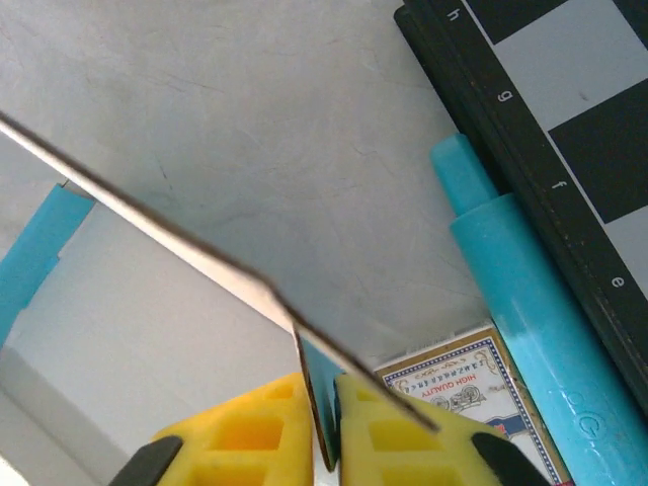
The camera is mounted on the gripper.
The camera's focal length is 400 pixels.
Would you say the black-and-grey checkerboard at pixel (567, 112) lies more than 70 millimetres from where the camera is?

yes

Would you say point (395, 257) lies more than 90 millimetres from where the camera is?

yes

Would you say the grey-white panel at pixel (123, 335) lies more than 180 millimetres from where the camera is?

yes

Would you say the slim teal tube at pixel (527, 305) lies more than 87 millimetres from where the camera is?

yes

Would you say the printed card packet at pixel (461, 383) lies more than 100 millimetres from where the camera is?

yes

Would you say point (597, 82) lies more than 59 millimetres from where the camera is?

yes

